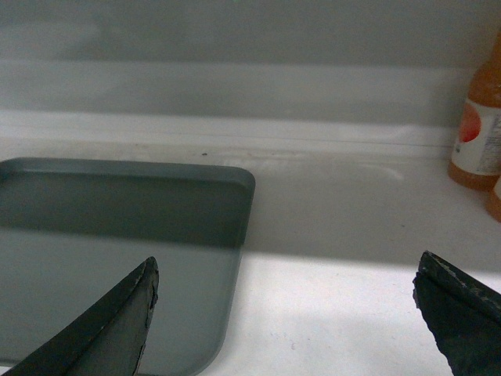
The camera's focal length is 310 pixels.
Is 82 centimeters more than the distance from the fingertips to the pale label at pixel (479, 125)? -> Yes
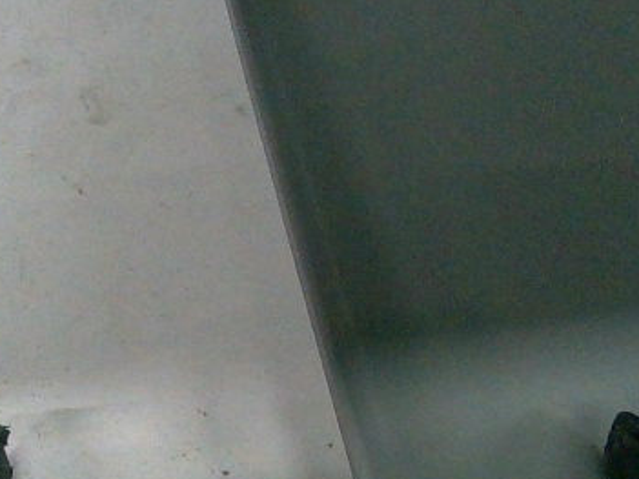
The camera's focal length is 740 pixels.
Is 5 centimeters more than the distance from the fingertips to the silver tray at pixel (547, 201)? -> No
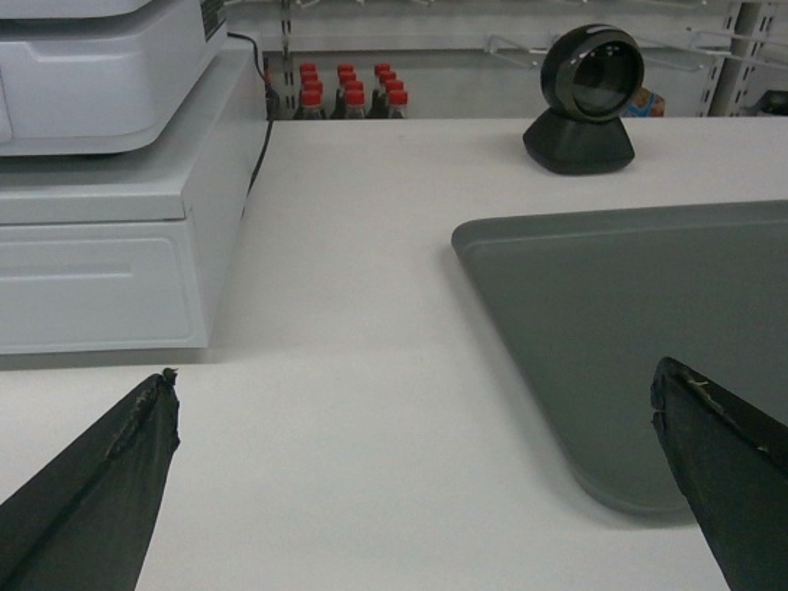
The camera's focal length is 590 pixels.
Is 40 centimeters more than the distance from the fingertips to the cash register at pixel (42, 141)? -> Yes
